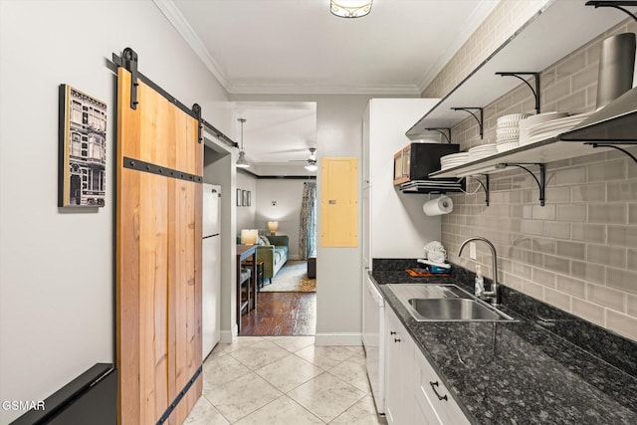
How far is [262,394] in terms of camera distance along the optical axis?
245cm

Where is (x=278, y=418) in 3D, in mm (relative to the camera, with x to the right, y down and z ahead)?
(-276, 1410, 2168)

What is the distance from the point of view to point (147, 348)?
1.68m

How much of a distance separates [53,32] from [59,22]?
0.19ft

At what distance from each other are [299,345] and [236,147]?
2.24 meters

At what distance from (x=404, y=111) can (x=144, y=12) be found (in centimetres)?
192

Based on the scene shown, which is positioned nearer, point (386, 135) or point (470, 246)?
point (470, 246)

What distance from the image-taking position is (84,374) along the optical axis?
4.17 ft

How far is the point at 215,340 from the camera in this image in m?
3.23

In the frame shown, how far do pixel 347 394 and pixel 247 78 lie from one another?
9.69ft

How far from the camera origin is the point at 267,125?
5.01 m

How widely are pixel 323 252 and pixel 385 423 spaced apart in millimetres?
1590

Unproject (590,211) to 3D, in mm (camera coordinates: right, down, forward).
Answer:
(1037, -4, 1206)

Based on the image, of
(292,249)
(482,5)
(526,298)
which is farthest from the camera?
(292,249)

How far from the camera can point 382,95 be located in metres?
3.33

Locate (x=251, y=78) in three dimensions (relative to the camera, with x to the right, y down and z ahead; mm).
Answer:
(-659, -1318, 3107)

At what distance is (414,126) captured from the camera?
8.18 ft

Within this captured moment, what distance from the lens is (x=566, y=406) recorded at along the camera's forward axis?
0.86 m

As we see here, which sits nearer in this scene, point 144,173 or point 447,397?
point 447,397

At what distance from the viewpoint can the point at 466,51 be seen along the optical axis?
2.27m

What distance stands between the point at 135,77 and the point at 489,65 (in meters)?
1.66

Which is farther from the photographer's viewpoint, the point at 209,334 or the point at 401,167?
the point at 209,334

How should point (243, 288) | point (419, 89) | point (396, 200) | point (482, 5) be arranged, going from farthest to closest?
point (243, 288)
point (419, 89)
point (396, 200)
point (482, 5)
